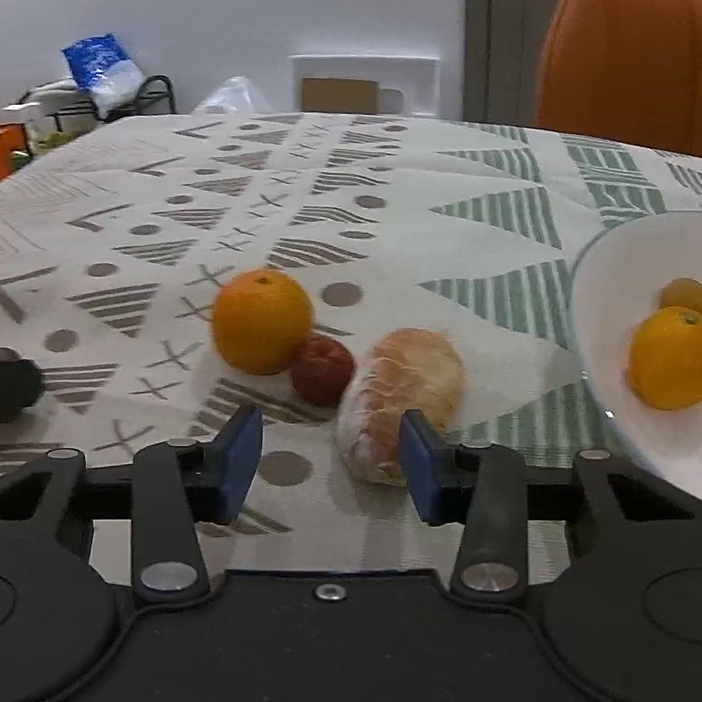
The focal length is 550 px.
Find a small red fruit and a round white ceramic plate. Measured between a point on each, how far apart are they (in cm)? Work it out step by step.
Small red fruit: pixel (321, 371), depth ≈ 19.3 cm
Round white ceramic plate: pixel (622, 259), depth ≈ 21.1 cm
Gap in the image plane ≈ 13.5 cm
Depth gap = 21.1 - 19.3 = 1.8 cm
Distance = √(gap in the image plane² + depth gap²) = √(13.5² + 1.8²) = 13.6 cm
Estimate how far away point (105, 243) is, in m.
0.299
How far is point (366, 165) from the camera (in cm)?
36.8
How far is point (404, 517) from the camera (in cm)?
15.8
